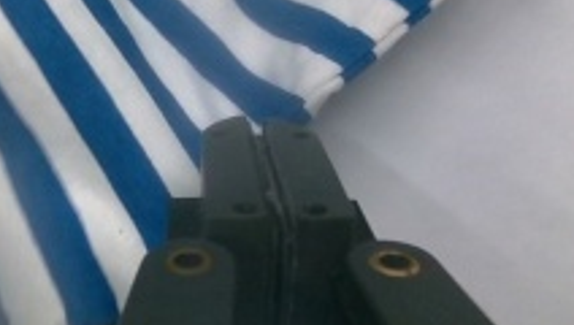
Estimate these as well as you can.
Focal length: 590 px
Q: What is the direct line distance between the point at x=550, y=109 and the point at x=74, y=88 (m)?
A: 0.103 meters
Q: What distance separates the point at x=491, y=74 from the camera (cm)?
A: 13.9 centimeters
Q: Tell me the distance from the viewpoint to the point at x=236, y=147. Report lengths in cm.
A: 9.3 centimeters
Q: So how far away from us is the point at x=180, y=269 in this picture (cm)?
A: 6.7 centimeters
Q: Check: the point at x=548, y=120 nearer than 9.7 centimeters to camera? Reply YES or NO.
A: NO
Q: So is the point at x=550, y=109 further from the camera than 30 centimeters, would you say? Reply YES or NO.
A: NO
